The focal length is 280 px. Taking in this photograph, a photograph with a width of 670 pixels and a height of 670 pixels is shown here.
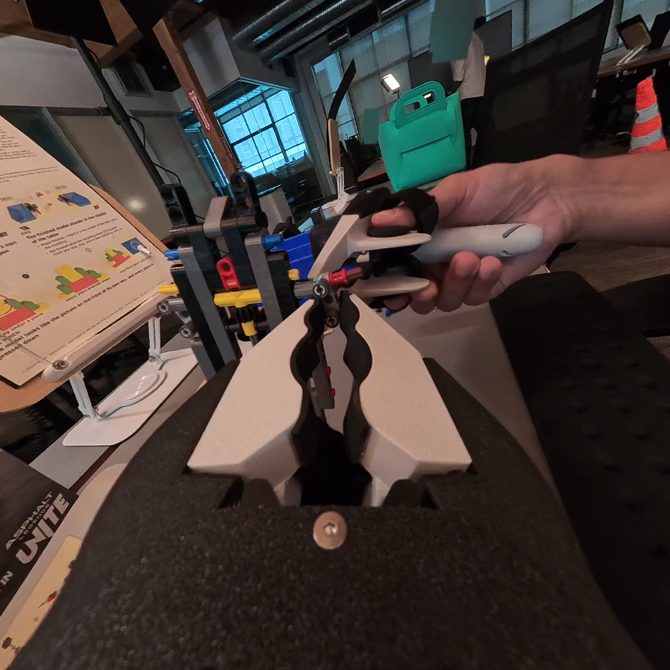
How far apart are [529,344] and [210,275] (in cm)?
28.4

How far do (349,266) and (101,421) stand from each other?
1.591 ft

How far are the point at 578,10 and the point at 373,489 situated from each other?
25.587 ft

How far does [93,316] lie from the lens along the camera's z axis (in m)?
0.383

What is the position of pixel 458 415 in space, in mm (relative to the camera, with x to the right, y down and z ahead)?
(34, 22, 76)

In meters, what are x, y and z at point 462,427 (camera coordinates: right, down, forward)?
(0.033, 0.024, 0.073)

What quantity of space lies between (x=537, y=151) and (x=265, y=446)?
4.315 feet

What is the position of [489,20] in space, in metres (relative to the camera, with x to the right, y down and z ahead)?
(2.547, -5.182, 4.626)

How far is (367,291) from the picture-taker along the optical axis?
18.3 cm

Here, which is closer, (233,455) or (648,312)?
(233,455)

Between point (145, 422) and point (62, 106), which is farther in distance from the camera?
point (62, 106)

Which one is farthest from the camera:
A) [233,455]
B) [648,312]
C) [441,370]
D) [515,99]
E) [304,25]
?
[304,25]

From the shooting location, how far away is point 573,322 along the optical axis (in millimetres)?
272

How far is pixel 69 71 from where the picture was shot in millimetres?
3475

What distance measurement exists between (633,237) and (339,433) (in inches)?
11.98

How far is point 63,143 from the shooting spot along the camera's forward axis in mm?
3455

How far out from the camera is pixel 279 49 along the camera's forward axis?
4959 millimetres

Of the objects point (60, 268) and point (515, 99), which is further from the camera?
point (515, 99)

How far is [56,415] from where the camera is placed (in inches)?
60.70

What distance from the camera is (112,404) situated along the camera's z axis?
1.594ft

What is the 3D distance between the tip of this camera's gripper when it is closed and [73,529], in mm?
337

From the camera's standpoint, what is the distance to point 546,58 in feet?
2.936

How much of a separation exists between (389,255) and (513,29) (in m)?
7.415

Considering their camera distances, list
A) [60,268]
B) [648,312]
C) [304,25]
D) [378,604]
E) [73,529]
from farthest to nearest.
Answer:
1. [304,25]
2. [60,268]
3. [648,312]
4. [73,529]
5. [378,604]

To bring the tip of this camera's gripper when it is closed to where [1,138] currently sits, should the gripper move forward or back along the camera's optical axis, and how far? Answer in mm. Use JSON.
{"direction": "forward", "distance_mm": 254}

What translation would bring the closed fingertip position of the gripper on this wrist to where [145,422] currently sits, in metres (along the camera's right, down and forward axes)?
(-0.283, 0.145, 0.266)

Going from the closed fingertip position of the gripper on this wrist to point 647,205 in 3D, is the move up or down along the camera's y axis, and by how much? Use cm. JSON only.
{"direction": "up", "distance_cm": 8.5}
